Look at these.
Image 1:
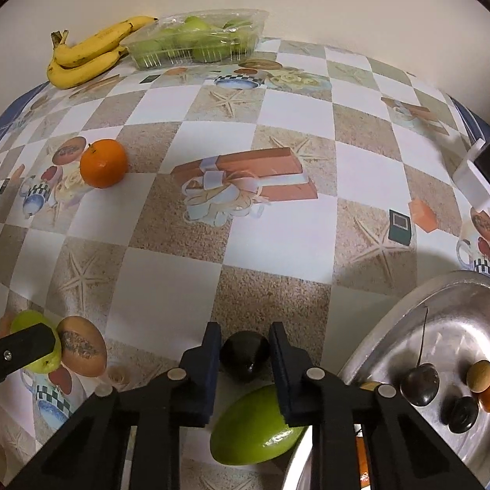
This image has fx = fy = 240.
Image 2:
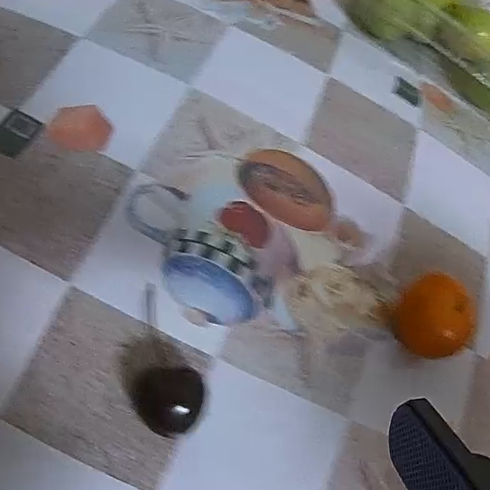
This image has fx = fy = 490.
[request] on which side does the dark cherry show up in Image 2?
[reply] left
